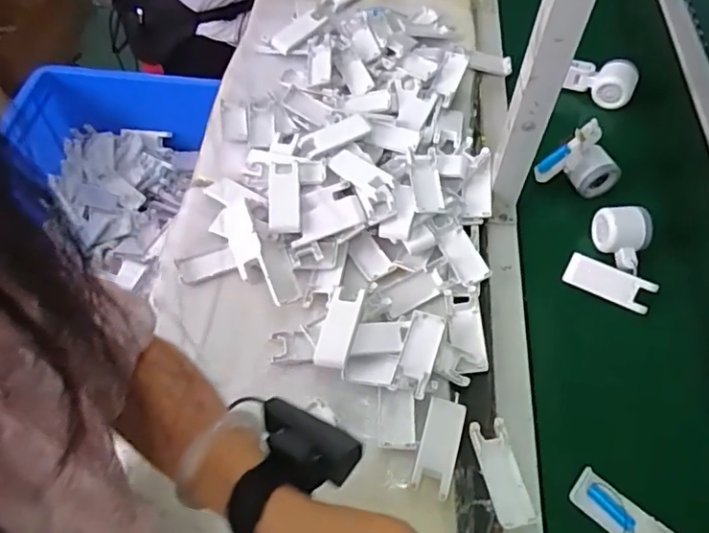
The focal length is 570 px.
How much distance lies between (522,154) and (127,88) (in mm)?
730

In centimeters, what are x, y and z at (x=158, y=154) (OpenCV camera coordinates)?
(-36.4, -20.8, 105.3)

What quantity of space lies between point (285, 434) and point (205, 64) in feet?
3.132

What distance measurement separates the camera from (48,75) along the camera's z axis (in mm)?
1023

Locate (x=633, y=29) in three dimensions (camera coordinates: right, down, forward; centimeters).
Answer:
(54.9, -46.6, 111.4)

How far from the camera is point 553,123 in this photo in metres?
0.920

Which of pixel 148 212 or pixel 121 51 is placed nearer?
pixel 148 212

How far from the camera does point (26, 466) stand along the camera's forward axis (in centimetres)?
27.3

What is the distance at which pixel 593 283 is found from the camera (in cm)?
69.9

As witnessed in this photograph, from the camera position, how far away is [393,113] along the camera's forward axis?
2.708 ft

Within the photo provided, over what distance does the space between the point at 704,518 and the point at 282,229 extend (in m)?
0.607

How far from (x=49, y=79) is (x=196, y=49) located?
275 millimetres

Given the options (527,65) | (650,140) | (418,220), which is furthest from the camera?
(650,140)

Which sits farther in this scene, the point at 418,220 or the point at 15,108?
the point at 15,108

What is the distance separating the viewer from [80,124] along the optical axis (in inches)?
41.70

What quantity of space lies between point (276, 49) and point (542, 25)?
1.669 feet

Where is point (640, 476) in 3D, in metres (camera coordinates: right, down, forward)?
(0.364, 0.267, 0.720)

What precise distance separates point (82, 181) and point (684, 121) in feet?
3.294

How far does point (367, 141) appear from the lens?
782 mm

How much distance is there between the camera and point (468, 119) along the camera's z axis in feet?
2.830

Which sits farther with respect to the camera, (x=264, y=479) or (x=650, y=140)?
(x=650, y=140)

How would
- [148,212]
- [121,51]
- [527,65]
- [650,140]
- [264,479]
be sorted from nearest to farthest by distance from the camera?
[264,479]
[527,65]
[650,140]
[148,212]
[121,51]

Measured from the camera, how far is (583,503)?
56.8 cm
